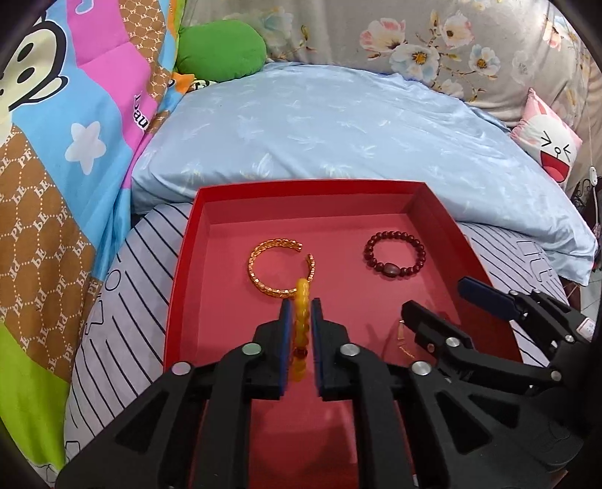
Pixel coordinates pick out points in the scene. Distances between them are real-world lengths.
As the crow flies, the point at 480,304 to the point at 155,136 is 0.46m.
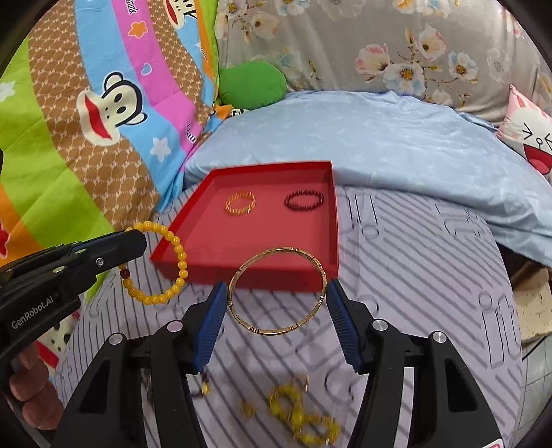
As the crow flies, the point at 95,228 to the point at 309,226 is 0.40m.
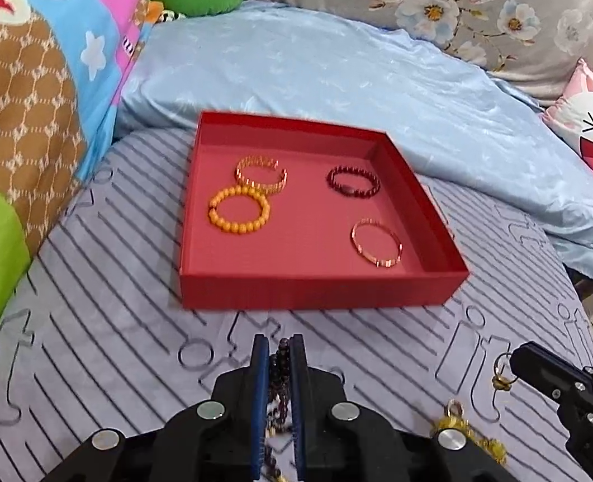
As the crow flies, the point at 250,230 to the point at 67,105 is 0.23m.
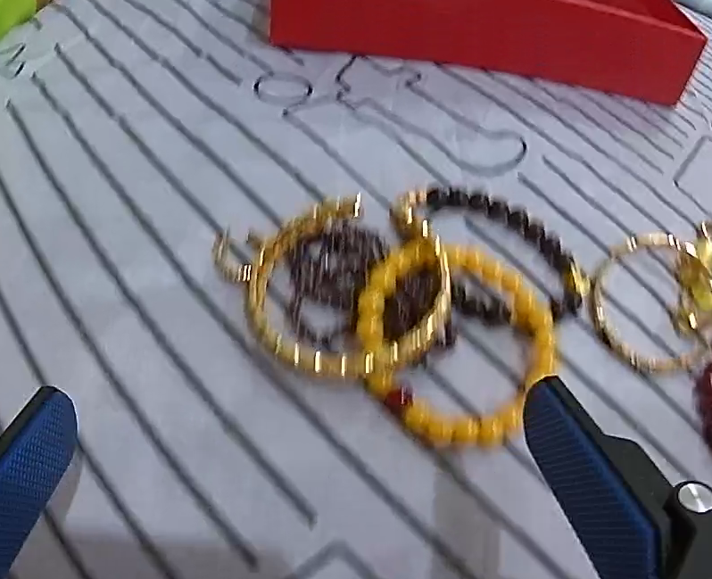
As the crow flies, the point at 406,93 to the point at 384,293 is 0.12m.
